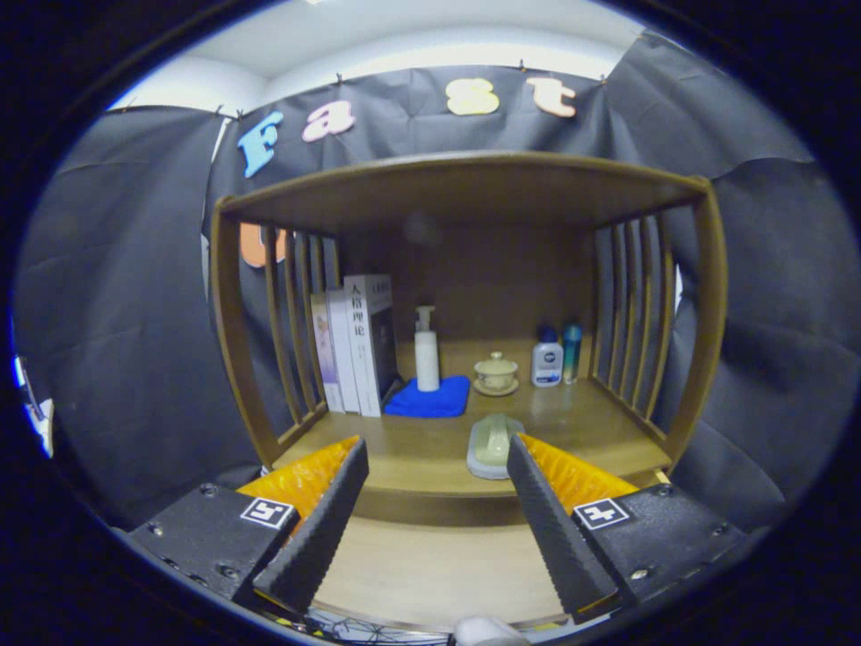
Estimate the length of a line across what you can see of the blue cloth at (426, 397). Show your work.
True size ≈ 13.3 cm
Edge pixels: (391, 400), (467, 395)
Size in the image = sqrt((467 - 391)^2 + (400 - 395)^2) = 76 px
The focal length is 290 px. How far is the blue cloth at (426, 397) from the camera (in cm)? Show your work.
Distance from the camera = focal length * true size / size in the image = 290 * 13.3 / 76 = 50.8 cm
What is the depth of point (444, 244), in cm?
54.0
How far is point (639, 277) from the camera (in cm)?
36.8
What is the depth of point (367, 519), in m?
0.304
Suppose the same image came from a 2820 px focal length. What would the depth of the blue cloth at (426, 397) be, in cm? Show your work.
Distance from the camera = focal length * true size / size in the image = 2820 * 13.3 / 76 = 493.5 cm
